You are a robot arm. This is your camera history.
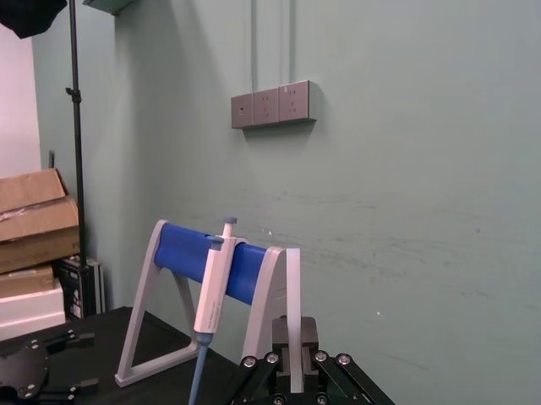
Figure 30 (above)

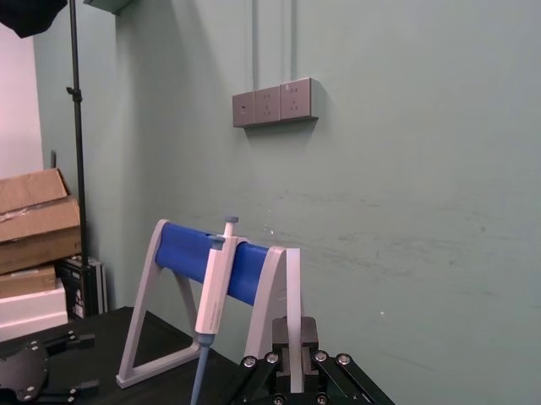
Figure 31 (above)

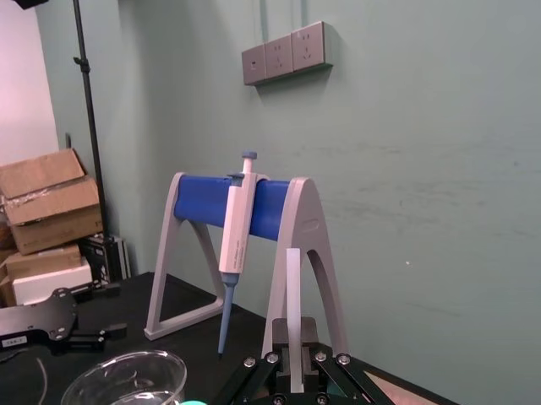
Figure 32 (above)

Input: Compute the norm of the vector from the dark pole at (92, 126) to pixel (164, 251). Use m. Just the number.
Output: 0.747
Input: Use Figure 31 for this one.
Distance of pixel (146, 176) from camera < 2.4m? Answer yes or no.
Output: yes
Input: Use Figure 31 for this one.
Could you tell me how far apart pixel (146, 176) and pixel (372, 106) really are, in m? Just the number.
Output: 0.961
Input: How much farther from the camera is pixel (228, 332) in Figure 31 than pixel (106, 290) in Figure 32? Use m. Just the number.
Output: 0.595
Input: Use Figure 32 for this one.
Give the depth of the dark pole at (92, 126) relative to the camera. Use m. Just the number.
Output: 1.073
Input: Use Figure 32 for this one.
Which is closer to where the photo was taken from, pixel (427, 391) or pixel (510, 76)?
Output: pixel (427, 391)
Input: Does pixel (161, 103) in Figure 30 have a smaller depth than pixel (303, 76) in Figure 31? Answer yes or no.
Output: no
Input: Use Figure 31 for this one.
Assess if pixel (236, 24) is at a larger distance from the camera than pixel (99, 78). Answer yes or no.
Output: no
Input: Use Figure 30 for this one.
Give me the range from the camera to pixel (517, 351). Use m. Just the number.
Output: 0.557
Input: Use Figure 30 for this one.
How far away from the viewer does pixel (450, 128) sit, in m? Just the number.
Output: 0.602
